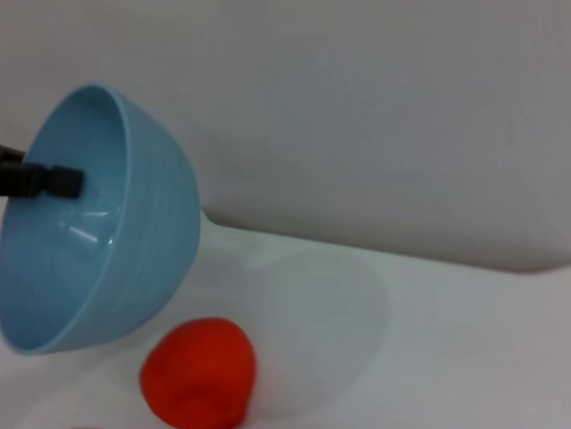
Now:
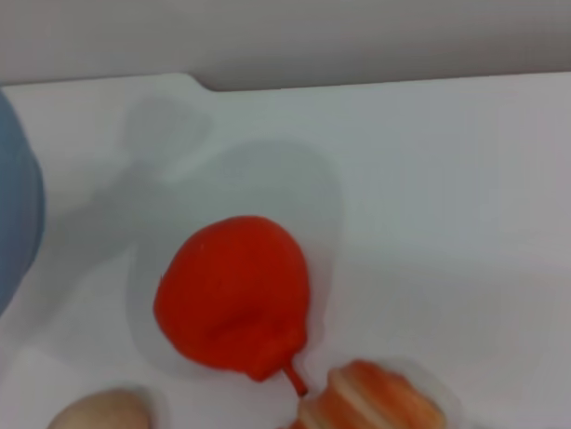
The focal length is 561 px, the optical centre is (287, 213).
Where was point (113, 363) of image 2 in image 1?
[93, 416]
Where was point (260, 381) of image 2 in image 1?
out of view
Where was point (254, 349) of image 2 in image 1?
[203, 417]
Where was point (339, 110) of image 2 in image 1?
[304, 258]
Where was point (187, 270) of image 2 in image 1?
[170, 349]
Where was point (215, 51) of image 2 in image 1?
[224, 198]
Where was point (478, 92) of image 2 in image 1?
[398, 267]
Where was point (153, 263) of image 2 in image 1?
[141, 345]
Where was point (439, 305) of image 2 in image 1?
[339, 409]
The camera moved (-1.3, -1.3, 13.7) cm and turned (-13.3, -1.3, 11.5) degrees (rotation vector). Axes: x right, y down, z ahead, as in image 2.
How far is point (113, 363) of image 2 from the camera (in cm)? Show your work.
Match in image 1: (93, 416)
Lens distortion: small
Corrected for the turn = (93, 416) rotated by (13.3, 1.3, -11.5) degrees = (147, 308)
Parallax in y = 308 - 363 = -55 px
Pixels from centre = 308 - 213 = 95 px
Depth = (focal length * move down - pixels from centre * move ahead) / parallax = (561 * (-1.3) - 95 * 13.7) / (-55) = (-729.3 - 1301.5) / (-55) = -2030.8 / (-55) = 36.9 cm
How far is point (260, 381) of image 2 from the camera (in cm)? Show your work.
Match in image 1: out of view, so can't triangulate
Depth ~ 29.4 cm
